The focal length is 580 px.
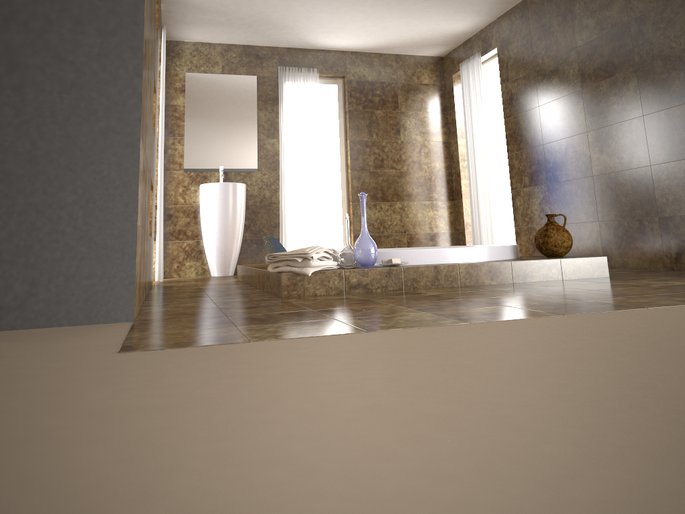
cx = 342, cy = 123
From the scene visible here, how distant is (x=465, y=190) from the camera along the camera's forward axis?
6674mm

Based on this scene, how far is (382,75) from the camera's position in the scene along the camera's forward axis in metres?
6.90

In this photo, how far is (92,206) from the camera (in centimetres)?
219

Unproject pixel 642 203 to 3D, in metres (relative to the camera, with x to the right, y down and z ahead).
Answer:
(2.13, 0.57, 4.11)

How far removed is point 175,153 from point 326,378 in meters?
5.22

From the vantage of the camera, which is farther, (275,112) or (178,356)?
(275,112)

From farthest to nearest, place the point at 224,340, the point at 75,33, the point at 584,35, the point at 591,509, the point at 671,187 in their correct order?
1. the point at 584,35
2. the point at 671,187
3. the point at 75,33
4. the point at 224,340
5. the point at 591,509

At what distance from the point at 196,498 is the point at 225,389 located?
47 centimetres

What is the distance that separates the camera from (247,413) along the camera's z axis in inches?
35.0

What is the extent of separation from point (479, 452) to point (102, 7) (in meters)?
2.20

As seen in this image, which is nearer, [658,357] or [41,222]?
[658,357]

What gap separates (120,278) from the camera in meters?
2.17

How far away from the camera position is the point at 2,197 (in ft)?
6.93

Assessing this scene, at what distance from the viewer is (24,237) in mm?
2106

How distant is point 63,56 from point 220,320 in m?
1.19

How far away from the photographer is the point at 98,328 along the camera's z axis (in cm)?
199

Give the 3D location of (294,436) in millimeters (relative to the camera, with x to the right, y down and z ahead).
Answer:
(-65, 416, 770)

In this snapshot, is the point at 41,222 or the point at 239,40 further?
the point at 239,40

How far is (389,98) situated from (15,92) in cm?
501

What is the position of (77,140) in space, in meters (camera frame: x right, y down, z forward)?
(-1.02, 0.06, 2.23)

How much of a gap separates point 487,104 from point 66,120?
17.6 feet

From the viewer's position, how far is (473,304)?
2260mm

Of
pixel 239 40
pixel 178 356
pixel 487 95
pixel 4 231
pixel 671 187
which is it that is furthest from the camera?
pixel 487 95
